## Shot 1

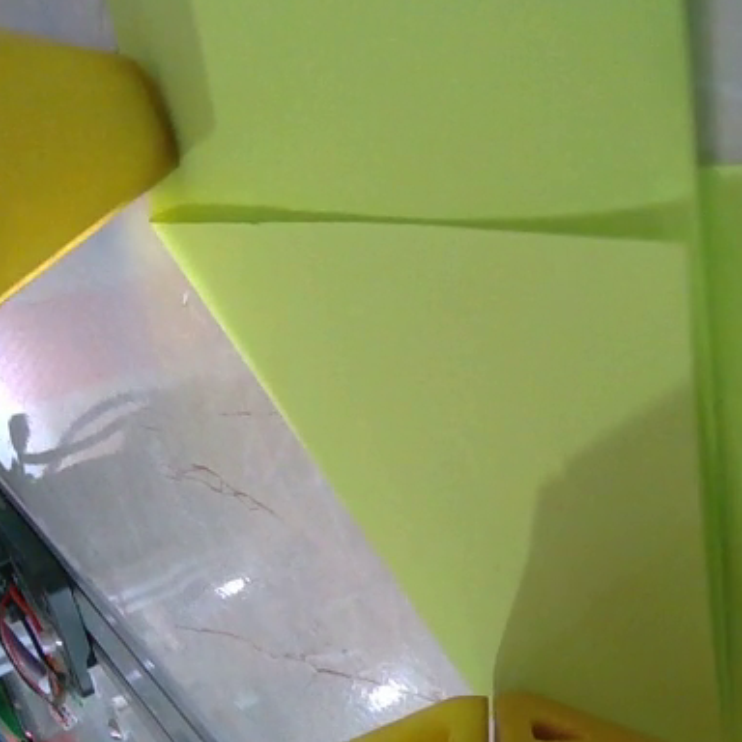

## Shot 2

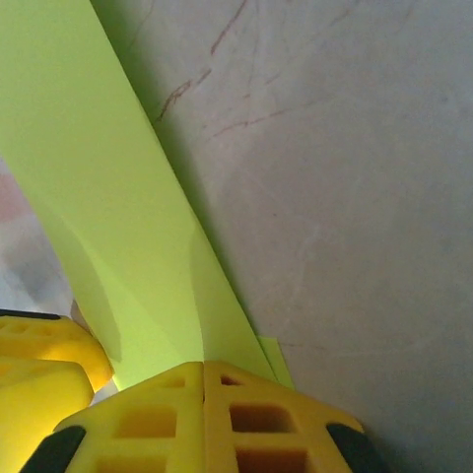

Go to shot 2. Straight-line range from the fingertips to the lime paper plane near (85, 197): fifty-eight millimetres.
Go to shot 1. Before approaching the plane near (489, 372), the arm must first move one millimetre left and forty-seven millimetres up.
